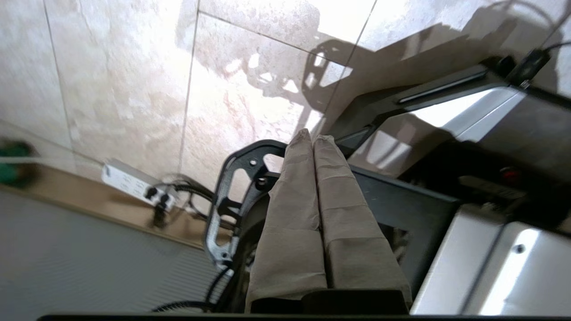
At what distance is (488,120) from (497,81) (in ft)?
0.204

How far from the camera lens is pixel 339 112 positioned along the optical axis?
0.733 m

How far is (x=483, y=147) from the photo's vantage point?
0.483 m

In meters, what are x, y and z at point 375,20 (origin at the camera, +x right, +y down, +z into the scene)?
(0.187, -0.300, 0.610)

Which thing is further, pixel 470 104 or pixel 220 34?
pixel 220 34

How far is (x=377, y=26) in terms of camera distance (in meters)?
0.616

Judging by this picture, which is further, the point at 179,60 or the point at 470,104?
the point at 179,60

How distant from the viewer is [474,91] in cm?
44.0

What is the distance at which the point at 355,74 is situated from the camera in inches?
26.49

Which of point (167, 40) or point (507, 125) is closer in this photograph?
point (507, 125)

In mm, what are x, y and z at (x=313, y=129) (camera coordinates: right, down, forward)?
(72, -88, 767)

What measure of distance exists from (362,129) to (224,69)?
1.339 ft

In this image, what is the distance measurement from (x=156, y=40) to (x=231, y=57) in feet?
0.621

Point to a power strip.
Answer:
[134,185]

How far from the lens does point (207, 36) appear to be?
68.0cm

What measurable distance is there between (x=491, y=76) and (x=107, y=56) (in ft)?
2.779

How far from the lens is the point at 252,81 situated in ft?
2.365

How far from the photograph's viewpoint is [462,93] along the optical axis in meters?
0.444
